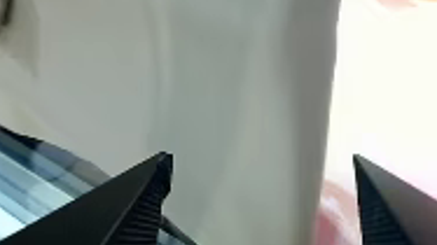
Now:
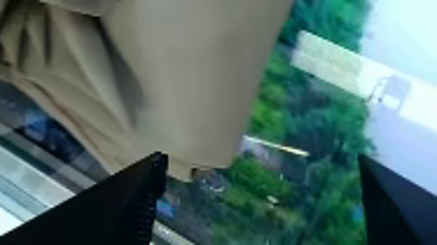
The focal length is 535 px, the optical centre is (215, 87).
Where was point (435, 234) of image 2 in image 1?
on the gripper
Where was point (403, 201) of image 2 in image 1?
on the gripper
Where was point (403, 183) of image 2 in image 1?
on the gripper
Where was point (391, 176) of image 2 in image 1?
on the gripper
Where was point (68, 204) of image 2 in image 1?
on the gripper
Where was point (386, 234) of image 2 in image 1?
on the gripper
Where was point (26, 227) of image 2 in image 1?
on the gripper
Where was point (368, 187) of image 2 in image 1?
on the gripper
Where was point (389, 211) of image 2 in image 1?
on the gripper
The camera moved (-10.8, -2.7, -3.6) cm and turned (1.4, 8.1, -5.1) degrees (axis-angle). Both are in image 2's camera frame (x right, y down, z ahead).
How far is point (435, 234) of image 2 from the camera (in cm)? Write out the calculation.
Same point in image 1: it moves with the camera, so can't triangulate
Depth by eye ≈ 11.2 cm
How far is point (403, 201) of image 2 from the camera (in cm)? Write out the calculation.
Same point in image 1: it moves with the camera, so can't triangulate
Depth by eye ≈ 12.9 cm
